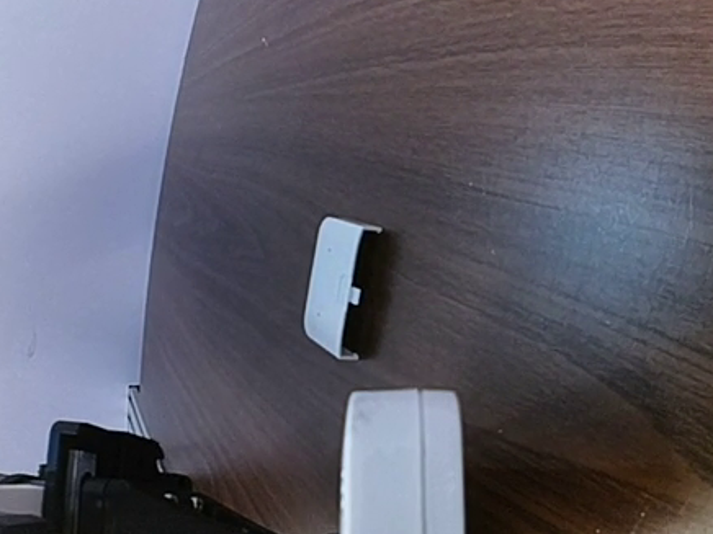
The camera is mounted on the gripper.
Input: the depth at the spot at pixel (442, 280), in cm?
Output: 18.6 centimetres
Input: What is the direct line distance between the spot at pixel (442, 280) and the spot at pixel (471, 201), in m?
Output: 0.028 metres
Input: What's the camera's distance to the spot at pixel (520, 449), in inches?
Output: 5.9 inches
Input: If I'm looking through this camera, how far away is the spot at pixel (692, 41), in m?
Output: 0.111 metres
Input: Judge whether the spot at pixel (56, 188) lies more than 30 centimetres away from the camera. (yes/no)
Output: yes
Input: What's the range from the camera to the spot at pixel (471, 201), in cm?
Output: 17.8 centimetres
